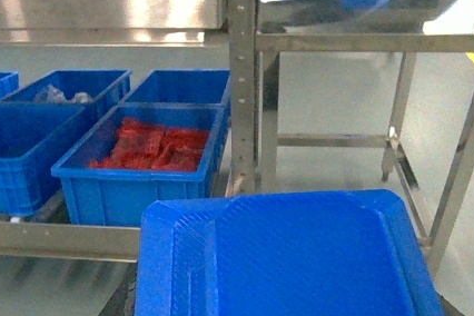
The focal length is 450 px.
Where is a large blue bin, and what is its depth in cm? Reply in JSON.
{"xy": [288, 307], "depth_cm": 6.2}
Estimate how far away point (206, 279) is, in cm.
6.3
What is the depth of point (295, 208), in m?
0.071
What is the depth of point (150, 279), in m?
0.069
